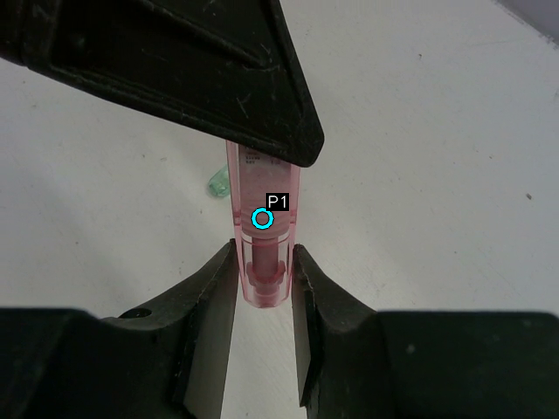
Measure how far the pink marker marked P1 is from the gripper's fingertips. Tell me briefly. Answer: 26mm, roughly.
